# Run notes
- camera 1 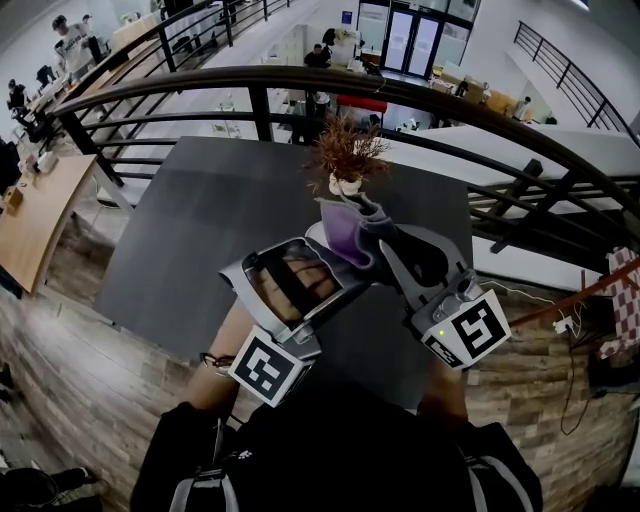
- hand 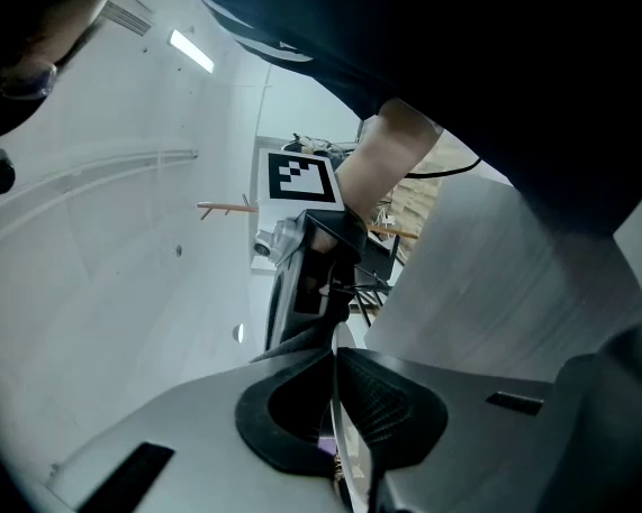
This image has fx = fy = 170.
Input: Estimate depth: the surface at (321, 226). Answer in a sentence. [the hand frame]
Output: The camera's distance to the surface at (321, 226) comes out to 12.5 centimetres.
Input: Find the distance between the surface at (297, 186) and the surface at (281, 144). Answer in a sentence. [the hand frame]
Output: distance from the surface at (297, 186) to the surface at (281, 144) is roughly 411.1 centimetres
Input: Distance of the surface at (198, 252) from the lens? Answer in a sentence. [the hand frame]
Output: The camera is separated from the surface at (198, 252) by 405.8 centimetres.
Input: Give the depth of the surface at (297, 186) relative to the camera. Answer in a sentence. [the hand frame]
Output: The z-distance from the camera to the surface at (297, 186) is 12.5 centimetres.
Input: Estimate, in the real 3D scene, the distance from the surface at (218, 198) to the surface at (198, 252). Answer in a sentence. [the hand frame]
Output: The distance separating the surface at (218, 198) and the surface at (198, 252) is roughly 155.8 centimetres.
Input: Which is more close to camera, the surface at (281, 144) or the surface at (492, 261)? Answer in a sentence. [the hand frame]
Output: Depth-wise, of the surface at (281, 144) and the surface at (492, 261), the nearer is the surface at (492, 261).
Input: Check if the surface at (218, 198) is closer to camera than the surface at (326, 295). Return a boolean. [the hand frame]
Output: False
